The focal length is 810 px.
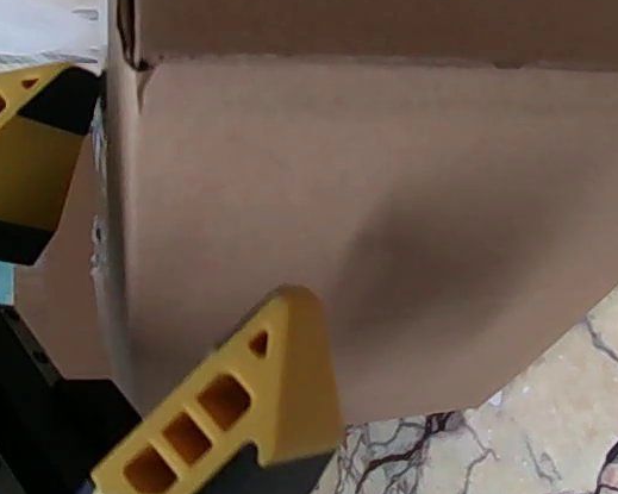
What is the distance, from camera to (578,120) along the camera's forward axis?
0.17 meters

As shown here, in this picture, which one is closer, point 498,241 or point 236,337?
point 236,337

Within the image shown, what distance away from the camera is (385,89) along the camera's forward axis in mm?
153

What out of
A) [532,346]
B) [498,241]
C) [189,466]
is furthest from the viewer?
[532,346]

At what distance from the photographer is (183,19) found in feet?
0.47

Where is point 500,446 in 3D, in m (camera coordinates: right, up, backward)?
(0.088, -0.096, -0.361)

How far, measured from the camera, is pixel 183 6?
0.14 metres

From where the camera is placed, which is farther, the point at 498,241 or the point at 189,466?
the point at 498,241

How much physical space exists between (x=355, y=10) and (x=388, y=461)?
408 mm

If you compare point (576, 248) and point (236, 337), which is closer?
point (236, 337)

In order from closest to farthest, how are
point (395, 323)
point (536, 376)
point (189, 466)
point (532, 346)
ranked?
point (189, 466), point (395, 323), point (532, 346), point (536, 376)

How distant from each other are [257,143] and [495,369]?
193 mm

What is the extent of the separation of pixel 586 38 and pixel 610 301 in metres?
0.14

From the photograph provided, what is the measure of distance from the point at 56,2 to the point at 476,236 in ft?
2.07

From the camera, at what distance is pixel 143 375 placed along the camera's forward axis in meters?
0.24

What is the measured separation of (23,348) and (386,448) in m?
0.33

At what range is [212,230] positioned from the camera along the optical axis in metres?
0.18

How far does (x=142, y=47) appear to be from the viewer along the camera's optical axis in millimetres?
137

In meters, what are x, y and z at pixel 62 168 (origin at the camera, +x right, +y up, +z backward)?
(-0.076, 0.023, -0.238)

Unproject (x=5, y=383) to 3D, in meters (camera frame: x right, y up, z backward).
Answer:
(-0.084, -0.040, -0.208)

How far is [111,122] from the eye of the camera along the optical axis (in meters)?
0.19

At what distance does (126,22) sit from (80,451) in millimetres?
121

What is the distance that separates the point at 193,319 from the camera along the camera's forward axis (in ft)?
0.71
